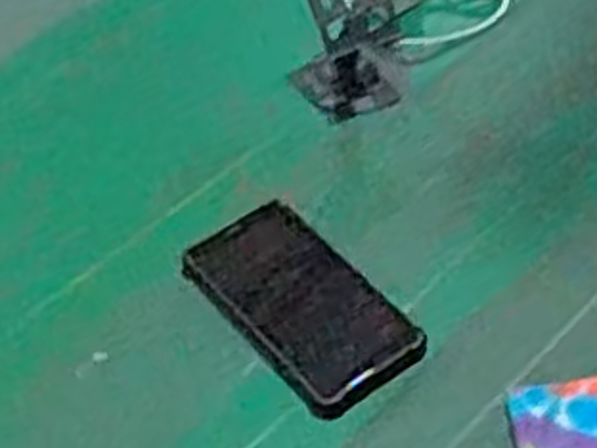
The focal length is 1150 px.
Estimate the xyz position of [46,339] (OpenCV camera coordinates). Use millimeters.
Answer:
(-158, 73, 743)

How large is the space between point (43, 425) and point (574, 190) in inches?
14.88

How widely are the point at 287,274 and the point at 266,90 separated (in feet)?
0.65

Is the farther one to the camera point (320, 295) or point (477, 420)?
point (320, 295)

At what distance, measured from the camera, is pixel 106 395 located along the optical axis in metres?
0.71

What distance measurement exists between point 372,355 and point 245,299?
0.09 metres

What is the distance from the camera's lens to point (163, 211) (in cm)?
79.6

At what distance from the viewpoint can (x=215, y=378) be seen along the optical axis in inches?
27.60

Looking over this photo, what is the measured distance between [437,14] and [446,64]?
5.9 cm

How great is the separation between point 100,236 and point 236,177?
0.326 ft

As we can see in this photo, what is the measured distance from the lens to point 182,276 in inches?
29.65

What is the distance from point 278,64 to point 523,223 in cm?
25.4

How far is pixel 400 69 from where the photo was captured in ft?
2.85

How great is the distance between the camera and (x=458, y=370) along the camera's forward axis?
0.67m

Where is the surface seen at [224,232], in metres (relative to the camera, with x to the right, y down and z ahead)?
(-0.048, 0.006, 0.773)

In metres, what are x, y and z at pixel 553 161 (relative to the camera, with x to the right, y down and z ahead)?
(0.179, -0.044, 0.798)

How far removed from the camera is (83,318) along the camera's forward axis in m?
0.75

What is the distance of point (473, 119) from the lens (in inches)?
32.87

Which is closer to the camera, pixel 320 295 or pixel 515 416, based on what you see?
pixel 515 416

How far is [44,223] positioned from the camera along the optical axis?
0.82 m
